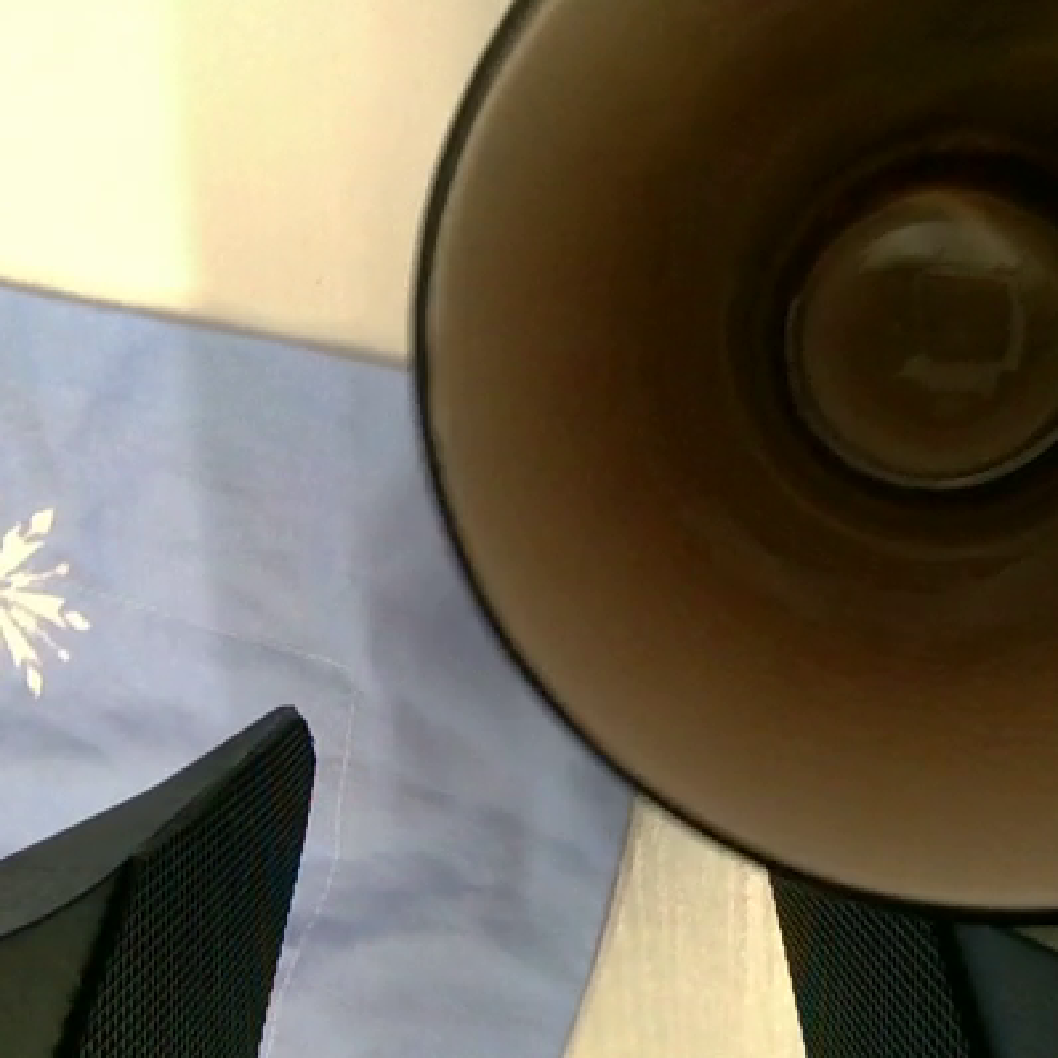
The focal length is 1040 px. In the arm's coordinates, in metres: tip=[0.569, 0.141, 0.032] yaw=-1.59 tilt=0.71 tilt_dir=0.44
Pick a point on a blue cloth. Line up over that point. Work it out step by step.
Blue cloth: at (25, 540)
Spot straight below the gripper: (571, 690)
Offset right in the picture ≈ -0.102 m
Offset up in the picture ≈ 0.018 m
Picture right, in the arm's axes = (cos(yaw), sin(yaw)) = (cos(-1.59), sin(-1.59)) = (-0.019, -1.000)
Picture up, in the arm's axes = (-sin(yaw), cos(yaw)) = (1.000, -0.019)
Move = offset right × picture right + offset up × picture up = -0.102 × (-0.019, -1.000) + 0.018 × (1.000, -0.019) = (0.020, 0.102) m
Target = tip + move = (0.569, 0.141) + (0.020, 0.102) = (0.589, 0.243) m
Distance to move = √(0.020² + 0.102²) = 0.104 m
Lined up before the move (within 0.02 m)? 0.104 ≥ 0.02, so no
